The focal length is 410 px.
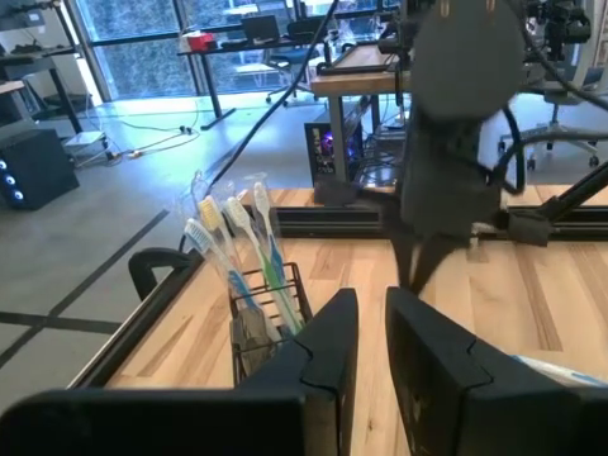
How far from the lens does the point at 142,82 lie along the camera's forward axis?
5106 mm

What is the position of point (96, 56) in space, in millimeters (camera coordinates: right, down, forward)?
(-2464, -2053, 5104)

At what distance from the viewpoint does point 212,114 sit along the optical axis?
4.741 m

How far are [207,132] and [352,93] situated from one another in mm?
2847

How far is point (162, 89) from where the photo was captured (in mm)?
5059

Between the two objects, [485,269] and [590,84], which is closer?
[485,269]

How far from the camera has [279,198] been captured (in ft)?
2.642

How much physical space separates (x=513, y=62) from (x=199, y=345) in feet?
1.440

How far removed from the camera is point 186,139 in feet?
13.760

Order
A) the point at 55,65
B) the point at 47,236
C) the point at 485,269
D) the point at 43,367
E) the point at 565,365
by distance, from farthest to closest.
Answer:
the point at 55,65 → the point at 47,236 → the point at 43,367 → the point at 485,269 → the point at 565,365

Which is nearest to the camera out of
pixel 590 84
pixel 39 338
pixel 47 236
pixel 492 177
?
pixel 492 177

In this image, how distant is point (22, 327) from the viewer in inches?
78.84

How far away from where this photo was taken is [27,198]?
3.150m

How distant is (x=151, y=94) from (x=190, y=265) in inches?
200.49

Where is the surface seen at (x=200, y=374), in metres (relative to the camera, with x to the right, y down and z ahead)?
(-0.113, 0.162, 0.461)

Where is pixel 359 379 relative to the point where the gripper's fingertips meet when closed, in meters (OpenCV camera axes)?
(0.039, 0.137, 0.313)

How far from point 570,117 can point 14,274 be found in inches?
156.65

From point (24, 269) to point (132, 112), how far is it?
3049 millimetres

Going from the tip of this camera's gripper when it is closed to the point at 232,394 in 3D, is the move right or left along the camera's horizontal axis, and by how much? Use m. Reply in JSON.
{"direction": "left", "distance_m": 0.025}

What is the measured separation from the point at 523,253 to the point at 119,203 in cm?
303.7

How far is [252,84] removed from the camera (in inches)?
182.98

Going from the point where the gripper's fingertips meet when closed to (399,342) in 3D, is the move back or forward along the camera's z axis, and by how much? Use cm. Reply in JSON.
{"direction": "back", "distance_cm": 2.1}

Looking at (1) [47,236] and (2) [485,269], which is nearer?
(2) [485,269]

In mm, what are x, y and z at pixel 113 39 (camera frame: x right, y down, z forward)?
(-2200, -2184, 4939)

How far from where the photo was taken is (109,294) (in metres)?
2.116

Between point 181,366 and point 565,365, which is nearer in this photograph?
point 565,365

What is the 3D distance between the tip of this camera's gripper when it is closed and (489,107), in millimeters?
165
